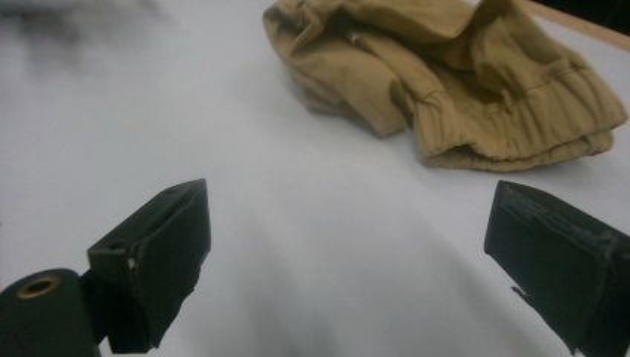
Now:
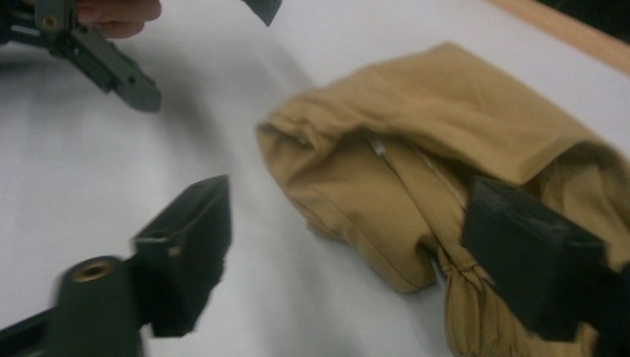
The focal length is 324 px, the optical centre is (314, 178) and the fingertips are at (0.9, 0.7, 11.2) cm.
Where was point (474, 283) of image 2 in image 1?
[433, 103]
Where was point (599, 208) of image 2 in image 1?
[505, 43]
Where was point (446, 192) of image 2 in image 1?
[405, 54]
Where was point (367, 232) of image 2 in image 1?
[354, 81]
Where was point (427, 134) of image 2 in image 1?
[388, 8]
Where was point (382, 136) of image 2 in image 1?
[354, 23]
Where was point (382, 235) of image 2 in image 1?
[365, 79]
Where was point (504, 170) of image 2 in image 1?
[443, 29]
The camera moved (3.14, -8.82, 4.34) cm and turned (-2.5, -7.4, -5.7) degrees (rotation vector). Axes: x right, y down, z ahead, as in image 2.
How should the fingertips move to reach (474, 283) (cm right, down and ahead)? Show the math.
In image 1: (433, 103)
Lens distortion: small
With the camera's turn undone = (433, 103) rotated by (2.5, 7.4, 5.7) degrees = (493, 98)
Shift in y = 98 - 283 = -185 px
Pixels from centre = 98 - 178 = -80 px
Depth = (focal length · move down - pixels from centre · move ahead) / shift = (324 · (-8.82) - (-80) · 4.34) / (-185) = (-2857.68 - (-347.2)) / (-185) = -2510.48 / (-185) = 13.6 cm
Right of the camera = (x - centre x) · depth / focal length = (474 - 314) · 13.6 / 324 = 6.7 cm
Down from the camera = (y - centre y) · depth / focal length = (283 - 178) · 13.6 / 324 = 4.4 cm
Offset = (right, down, depth) - fingertips = (6.7, 4.4, 13.6) - (0.9, 0.7, 11.2) = (5.8, 3.7, 2.4) cm
Between the fingers? no
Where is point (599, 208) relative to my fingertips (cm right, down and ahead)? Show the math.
In image 1: (505, 43)
Lens distortion: small
With the camera's turn undone = (505, 43) rotated by (2.5, 7.4, 5.7) degrees = (586, 36)
Shift in y = 36 - 208 = -172 px
Pixels from centre = 36 - 178 = -142 px
Depth = (focal length · move down - pixels from centre · move ahead) / shift = (324 · (-8.82) - (-142) · 4.34) / (-172) = (-2857.68 - (-616.28)) / (-172) = -2241.4 / (-172) = 13.0 cm
Right of the camera ≈ 11.6 cm
Down from the camera ≈ 1.3 cm
Offset = (right, down, depth) - fingertips = (11.6, 1.3, 13.0) - (0.9, 0.7, 11.2) = (10.7, 0.6, 1.8) cm
Between the fingers? no
